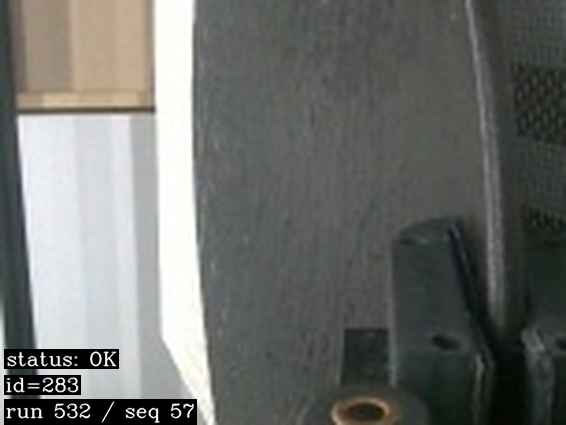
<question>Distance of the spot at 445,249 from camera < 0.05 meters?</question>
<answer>No.</answer>
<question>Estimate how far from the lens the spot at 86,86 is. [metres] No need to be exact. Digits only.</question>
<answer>1.4</answer>
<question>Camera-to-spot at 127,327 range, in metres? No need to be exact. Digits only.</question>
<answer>1.5</answer>
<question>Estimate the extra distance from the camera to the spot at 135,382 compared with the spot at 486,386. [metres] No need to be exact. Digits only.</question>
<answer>1.5</answer>
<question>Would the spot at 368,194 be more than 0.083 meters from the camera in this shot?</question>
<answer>Yes.</answer>
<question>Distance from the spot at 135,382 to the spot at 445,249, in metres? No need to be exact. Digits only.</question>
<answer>1.5</answer>
